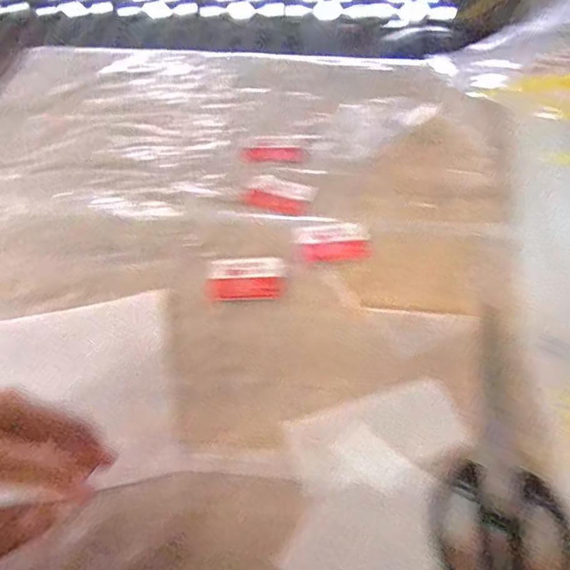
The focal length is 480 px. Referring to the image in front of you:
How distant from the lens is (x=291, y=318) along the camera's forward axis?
35.0 centimetres

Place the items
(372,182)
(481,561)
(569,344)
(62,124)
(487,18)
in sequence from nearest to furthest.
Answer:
(481,561)
(569,344)
(372,182)
(62,124)
(487,18)

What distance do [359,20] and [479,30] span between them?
1.874ft

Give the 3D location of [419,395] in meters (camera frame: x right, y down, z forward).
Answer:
(0.087, 0.071, 0.313)

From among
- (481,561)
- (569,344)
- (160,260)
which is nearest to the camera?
(481,561)

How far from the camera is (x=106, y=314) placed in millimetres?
353

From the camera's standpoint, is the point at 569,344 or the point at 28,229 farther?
the point at 28,229

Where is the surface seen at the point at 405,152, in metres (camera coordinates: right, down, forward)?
(0.114, -0.125, 0.456)

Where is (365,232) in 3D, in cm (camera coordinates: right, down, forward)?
(6.7, -4.3, 39.7)

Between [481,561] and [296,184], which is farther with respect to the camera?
[296,184]

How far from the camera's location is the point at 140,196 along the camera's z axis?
1.415ft

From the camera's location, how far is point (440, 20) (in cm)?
231.9

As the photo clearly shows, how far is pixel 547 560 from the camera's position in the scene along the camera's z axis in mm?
247

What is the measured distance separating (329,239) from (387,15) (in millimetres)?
2401

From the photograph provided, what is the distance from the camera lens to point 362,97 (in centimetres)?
50.7

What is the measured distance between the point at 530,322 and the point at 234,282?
0.703 feet

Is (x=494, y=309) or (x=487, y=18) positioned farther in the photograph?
(x=487, y=18)

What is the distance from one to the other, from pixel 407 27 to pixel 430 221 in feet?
7.767

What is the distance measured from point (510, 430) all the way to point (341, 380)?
10.6 cm

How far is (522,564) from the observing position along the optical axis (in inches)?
9.75

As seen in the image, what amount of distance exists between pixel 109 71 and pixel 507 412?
1.730ft

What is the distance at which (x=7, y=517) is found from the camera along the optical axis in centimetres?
19.0

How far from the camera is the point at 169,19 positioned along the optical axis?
2.444 m
